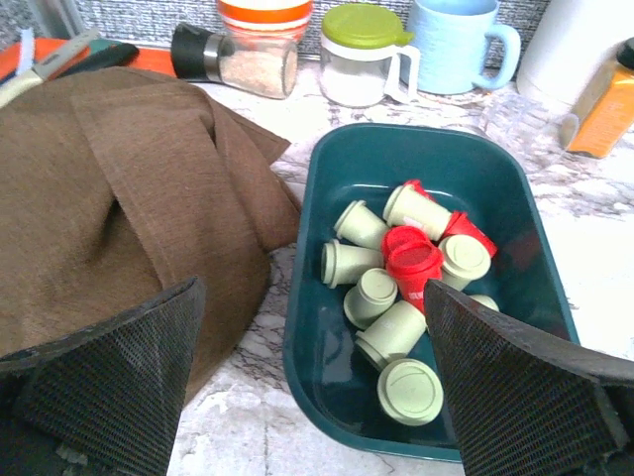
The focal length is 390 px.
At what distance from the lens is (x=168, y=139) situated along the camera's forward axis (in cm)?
24.6

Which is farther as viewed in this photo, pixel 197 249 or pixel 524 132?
pixel 524 132

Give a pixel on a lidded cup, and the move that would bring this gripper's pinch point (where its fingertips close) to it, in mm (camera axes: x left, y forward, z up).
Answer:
(362, 51), offset (-51, 233, 205)

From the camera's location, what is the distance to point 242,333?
0.267 metres

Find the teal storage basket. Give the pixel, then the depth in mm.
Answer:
(298, 298), 225 mm

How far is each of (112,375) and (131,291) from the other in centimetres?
11.6

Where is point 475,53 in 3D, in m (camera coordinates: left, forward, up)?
(-0.170, 0.413, 0.200)

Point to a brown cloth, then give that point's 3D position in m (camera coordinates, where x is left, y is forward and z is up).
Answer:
[120, 178], at (0.113, 0.222, 0.035)

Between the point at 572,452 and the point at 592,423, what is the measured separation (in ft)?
0.036

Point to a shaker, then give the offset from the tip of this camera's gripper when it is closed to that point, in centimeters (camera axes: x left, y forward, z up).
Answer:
(239, 59), offset (7.9, 27.4, 21.5)

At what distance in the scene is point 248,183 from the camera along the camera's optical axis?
30.9cm

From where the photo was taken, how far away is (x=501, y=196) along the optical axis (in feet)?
1.014

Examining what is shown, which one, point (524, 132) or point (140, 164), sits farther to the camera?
point (524, 132)

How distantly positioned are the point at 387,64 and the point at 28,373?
0.419m

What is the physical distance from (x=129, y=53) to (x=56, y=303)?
39.5 centimetres

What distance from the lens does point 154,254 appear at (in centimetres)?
20.4

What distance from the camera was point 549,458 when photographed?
0.232ft

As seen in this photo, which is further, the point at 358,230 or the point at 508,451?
the point at 358,230

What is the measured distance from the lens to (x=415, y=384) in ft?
0.707

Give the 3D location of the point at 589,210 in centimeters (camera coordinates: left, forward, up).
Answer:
(-25.7, 36.1, 2.7)

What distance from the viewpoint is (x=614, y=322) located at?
0.293 meters
